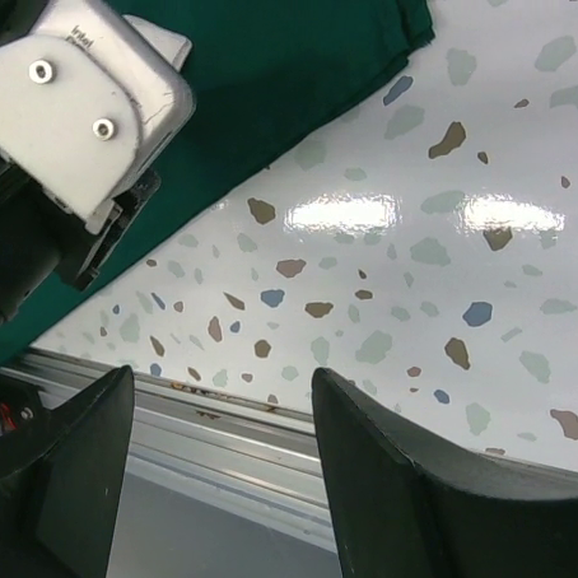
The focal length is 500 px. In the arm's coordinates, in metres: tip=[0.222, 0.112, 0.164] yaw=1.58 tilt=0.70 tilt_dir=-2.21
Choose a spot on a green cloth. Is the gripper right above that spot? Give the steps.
Green cloth: at (274, 69)
Spot straight below the gripper: (389, 234)
Error right in the image ≈ -0.068 m
Error up in the image ≈ 0.078 m
Image right, in the arm's axes = (cos(yaw), sin(yaw)) = (cos(1.58), sin(1.58)) = (-0.009, 1.000)
Image up, in the arm's axes = (-sin(yaw), cos(yaw)) = (-1.000, -0.009)
Move = error right × image right + error up × image up = -0.068 × (-0.009, 1.000) + 0.078 × (-1.000, -0.009) = (-0.077, -0.069) m
Goal = tip + move = (0.222, 0.112) + (-0.077, -0.069) = (0.145, 0.043) m
Length of the move = √((-0.077)² + (-0.069)²) = 0.103 m
Lined up (within 0.02 m)? 0.103 ≥ 0.02, so no
